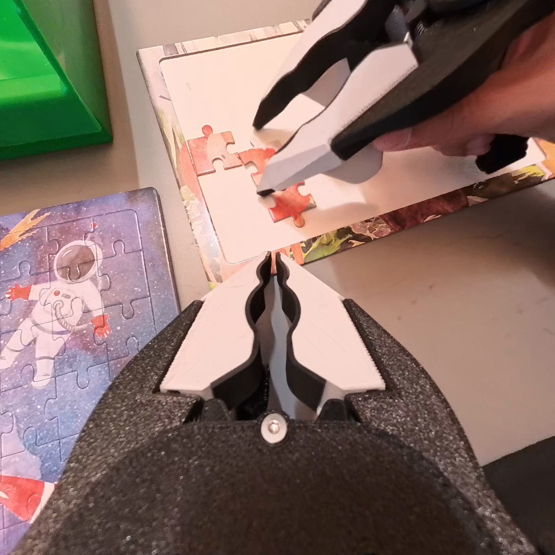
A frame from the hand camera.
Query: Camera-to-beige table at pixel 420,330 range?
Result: 15.1 centimetres
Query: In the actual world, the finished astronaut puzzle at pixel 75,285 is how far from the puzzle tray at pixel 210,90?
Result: 17.7 centimetres
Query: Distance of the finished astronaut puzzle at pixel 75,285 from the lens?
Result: 14.1 centimetres
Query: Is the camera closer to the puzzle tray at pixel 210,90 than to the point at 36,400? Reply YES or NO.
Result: NO
